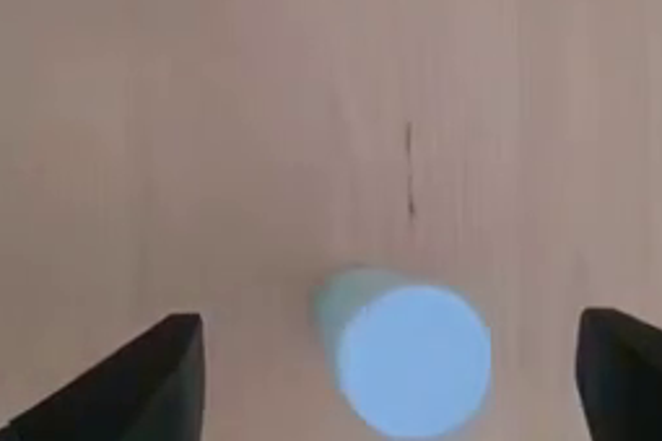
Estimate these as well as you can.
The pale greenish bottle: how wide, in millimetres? 27
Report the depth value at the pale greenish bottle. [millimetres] 144
